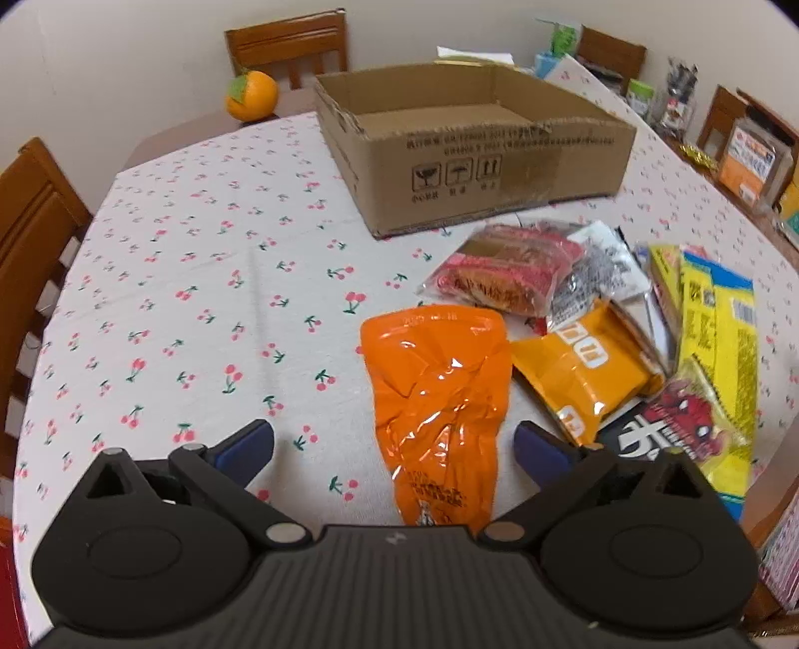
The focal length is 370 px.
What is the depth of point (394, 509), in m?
0.149
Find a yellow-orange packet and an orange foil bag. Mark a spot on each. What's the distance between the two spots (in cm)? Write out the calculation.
Yellow-orange packet: pixel (587, 368), depth ≈ 15.6 cm
Orange foil bag: pixel (439, 361), depth ≈ 17.1 cm
Offset across the image ≈ 6.8 cm
Depth offset = 17.1 - 15.6 = 1.5 cm
Distance = √(offset across the image² + depth offset²) = √(6.8² + 1.5²) = 7.0 cm
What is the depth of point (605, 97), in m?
0.440
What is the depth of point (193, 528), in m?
0.055
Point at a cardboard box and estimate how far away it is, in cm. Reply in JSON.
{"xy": [442, 143], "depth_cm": 20.9}
